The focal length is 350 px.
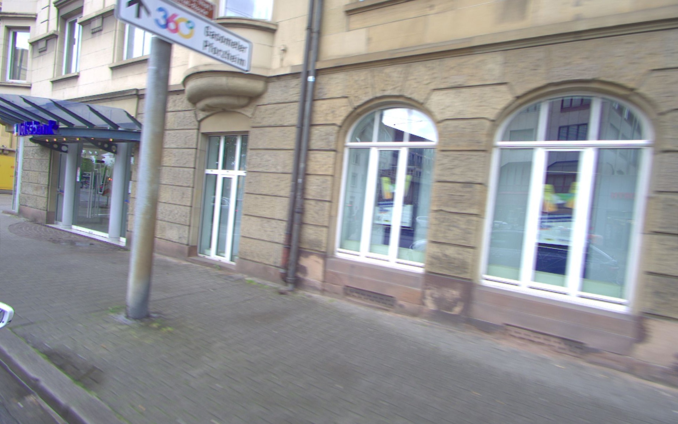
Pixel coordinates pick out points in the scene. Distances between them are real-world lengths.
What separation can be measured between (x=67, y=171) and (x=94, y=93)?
2.56 meters

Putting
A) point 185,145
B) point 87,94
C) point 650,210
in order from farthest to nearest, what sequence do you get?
point 87,94, point 185,145, point 650,210

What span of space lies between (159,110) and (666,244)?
5.26 metres

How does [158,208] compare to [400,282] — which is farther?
[400,282]

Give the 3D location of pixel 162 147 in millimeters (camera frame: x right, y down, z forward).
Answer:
(-1939, -771, 3800)

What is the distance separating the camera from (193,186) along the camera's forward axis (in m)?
7.18

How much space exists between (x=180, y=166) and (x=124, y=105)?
8.88 feet

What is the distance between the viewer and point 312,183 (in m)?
5.59

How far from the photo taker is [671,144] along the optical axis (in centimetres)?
335

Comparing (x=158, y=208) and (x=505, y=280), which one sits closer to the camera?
(x=158, y=208)

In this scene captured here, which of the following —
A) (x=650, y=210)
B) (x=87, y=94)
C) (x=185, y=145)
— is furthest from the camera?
(x=87, y=94)

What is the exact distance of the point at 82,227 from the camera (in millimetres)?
11268

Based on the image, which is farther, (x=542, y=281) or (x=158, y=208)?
(x=542, y=281)

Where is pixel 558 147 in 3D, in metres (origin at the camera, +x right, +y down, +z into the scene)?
(2.50, -0.82, 4.00)

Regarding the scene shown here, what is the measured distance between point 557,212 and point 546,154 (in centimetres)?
75

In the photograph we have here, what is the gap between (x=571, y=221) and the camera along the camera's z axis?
14.0 feet

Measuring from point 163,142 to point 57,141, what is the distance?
8.39 m

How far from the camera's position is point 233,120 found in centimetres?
667

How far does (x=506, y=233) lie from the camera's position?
4687 millimetres

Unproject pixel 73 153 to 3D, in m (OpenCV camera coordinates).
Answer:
(-7.97, -1.94, 10.43)

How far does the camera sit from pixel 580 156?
428 cm

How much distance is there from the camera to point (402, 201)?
5014 mm

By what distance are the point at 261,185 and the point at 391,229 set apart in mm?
2386
